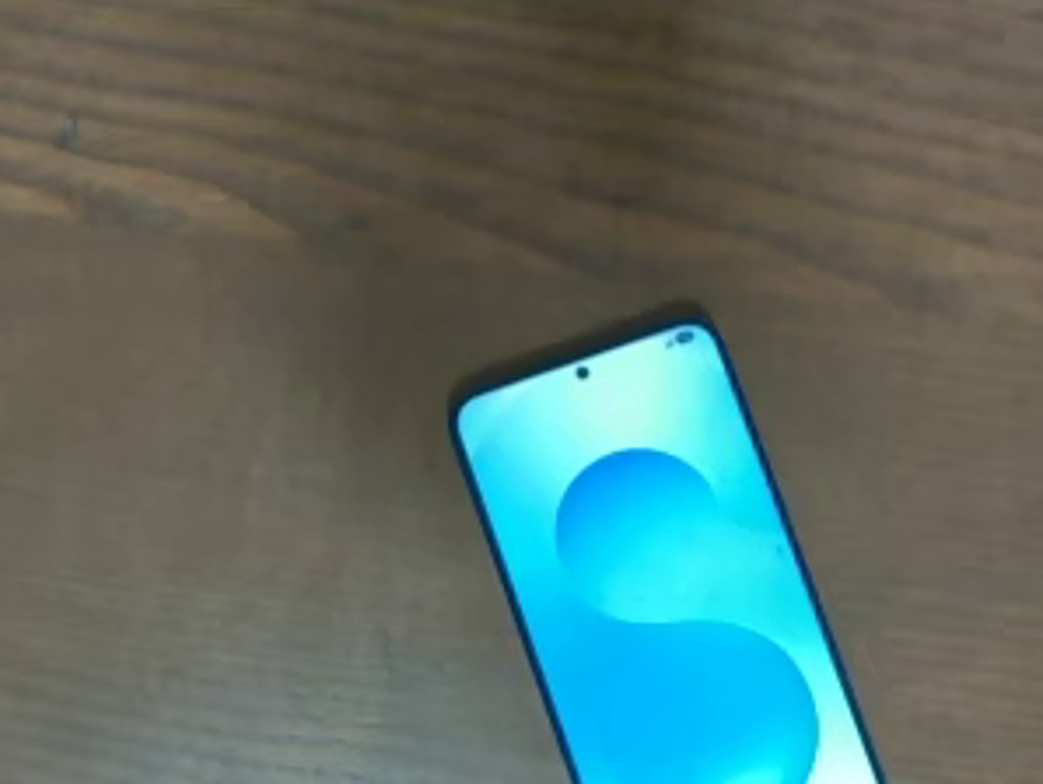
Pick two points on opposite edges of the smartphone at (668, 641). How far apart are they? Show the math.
Physical span: about 7.4 cm
Endpoints: (541, 687), (815, 588)
Span in the image = sqrt((815 - 541)^2 + (687 - 588)^2) = 291 px
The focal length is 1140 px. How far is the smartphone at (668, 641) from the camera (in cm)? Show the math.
Depth = focal length * physical span / span in the image = 1140 * 7.4 / 291 = 29.0 cm
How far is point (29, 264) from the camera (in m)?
0.31
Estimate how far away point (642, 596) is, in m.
0.29
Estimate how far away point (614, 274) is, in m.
0.31
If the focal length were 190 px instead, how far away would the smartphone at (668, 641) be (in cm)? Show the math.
Depth = focal length * physical span / span in the image = 190 * 7.4 / 291 = 4.8 cm
